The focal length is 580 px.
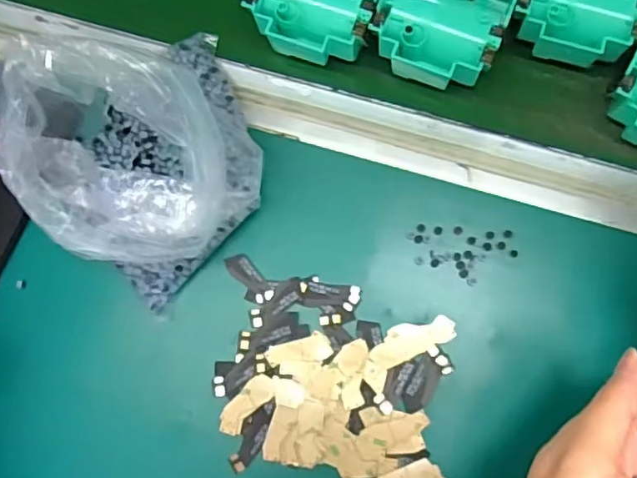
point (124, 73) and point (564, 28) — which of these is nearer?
point (124, 73)

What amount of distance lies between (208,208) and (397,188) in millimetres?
118

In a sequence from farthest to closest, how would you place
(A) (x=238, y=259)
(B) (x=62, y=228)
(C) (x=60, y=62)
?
1. (A) (x=238, y=259)
2. (B) (x=62, y=228)
3. (C) (x=60, y=62)

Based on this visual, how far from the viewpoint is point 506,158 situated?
346mm

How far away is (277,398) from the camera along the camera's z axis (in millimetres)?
325

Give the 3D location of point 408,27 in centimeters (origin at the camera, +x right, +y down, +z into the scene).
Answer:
(5.2, -12.3, 33.0)

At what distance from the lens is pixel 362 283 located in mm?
339

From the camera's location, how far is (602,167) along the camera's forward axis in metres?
0.342

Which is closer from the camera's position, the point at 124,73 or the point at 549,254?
the point at 124,73

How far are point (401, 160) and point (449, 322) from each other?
10.1 cm

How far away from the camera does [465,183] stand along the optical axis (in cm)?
34.3

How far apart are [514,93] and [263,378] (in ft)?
0.756

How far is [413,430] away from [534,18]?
0.807ft

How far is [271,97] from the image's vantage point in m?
0.364

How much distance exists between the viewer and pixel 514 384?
324 mm

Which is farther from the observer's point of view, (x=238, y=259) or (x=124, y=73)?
(x=238, y=259)

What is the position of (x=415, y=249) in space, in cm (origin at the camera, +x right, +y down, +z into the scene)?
(5.8, 0.6, 34.0)

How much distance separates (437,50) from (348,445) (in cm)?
23.0

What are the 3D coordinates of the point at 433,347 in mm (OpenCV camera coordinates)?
(66, 62, 330)

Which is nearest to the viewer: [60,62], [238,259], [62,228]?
[60,62]

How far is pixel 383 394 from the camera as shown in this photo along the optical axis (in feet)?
1.066

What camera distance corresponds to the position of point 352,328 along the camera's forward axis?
0.334 metres

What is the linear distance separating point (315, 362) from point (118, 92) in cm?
17.4
